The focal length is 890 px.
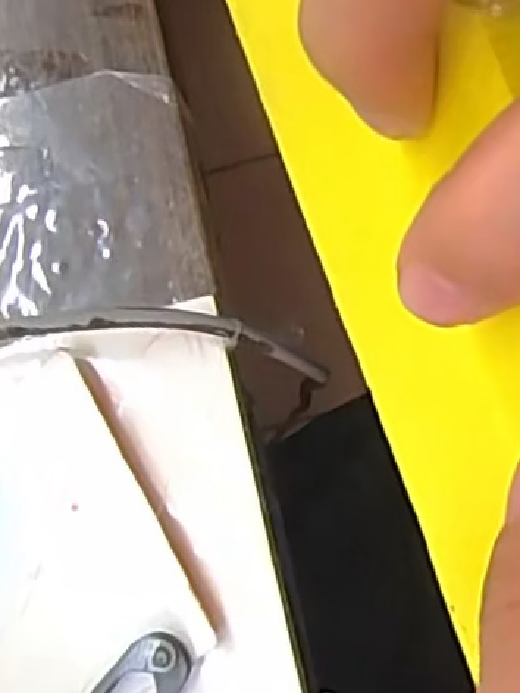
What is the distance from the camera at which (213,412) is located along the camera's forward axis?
260mm

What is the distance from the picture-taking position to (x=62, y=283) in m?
0.276

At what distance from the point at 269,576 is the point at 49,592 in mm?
62

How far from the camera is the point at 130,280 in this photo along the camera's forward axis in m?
0.272

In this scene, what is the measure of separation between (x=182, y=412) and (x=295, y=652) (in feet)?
0.244

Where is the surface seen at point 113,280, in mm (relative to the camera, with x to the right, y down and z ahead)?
(-44, -20, 273)

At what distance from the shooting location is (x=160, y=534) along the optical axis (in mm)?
247

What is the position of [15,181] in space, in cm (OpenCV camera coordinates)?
(-7.7, -5.2, 28.7)

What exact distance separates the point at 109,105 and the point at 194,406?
0.103 m

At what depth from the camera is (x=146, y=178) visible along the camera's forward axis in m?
0.280

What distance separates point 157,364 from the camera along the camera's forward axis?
0.865ft

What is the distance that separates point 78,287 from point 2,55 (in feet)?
0.283

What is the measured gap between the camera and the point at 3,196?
0.287 m

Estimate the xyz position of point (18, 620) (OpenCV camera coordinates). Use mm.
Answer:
(-68, 77, 253)

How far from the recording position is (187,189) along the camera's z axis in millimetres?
279

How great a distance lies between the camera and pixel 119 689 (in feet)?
0.789

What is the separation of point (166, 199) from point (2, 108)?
64 millimetres
